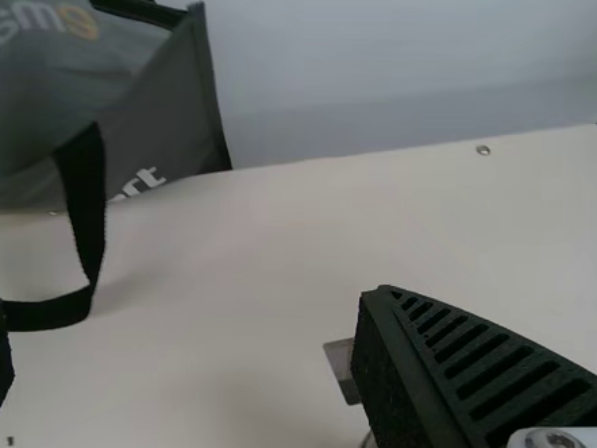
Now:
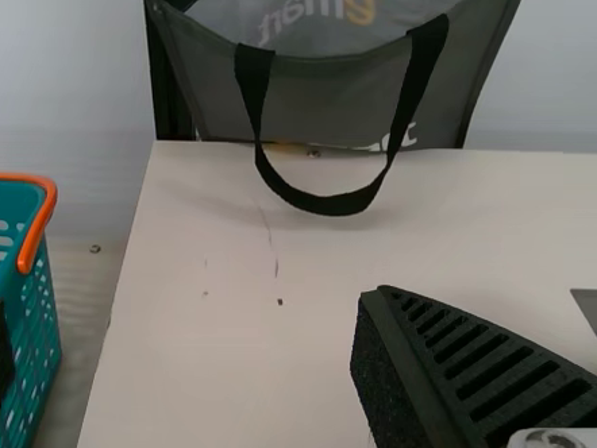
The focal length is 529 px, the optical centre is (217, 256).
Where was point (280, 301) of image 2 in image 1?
[10, 440]
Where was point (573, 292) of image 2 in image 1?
[323, 346]
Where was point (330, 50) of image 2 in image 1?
[66, 63]
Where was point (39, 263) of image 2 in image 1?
out of view
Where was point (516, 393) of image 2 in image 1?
on the gripper
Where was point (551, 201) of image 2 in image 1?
[308, 228]
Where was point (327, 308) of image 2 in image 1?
[65, 435]
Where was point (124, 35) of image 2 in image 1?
out of view
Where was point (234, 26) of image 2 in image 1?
out of view
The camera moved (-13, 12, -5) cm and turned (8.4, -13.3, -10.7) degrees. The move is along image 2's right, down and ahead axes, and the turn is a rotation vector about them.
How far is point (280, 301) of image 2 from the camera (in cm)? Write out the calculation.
In image 1: (10, 440)
Lens distortion: small
Without the rotation = (10, 440) rotated by (-8.4, 13.3, 10.7) degrees = (97, 485)
Shift in y = 485 − 301 = 184 px
Pixels from centre = 485 − 256 = 229 px
Depth = (focal length × move down − pixels from centre × move ahead) / shift = (529 × 12 − 229 × (-5)) / 184 = (6348 − (-1145)) / 184 = 7493 / 184 = 40.7 cm
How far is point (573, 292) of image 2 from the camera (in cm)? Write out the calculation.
In image 1: (323, 346)
Lens distortion: small
Without the rotation = (323, 346) rotated by (-8.4, 13.3, 10.7) degrees = (437, 472)
Shift in y = 472 − 292 = 180 px
Pixels from centre = 472 − 256 = 216 px
Depth = (focal length × move down − pixels from centre × move ahead) / shift = (529 × 12 − 216 × (-5)) / 180 = (6348 − (-1080)) / 180 = 7428 / 180 = 41.3 cm
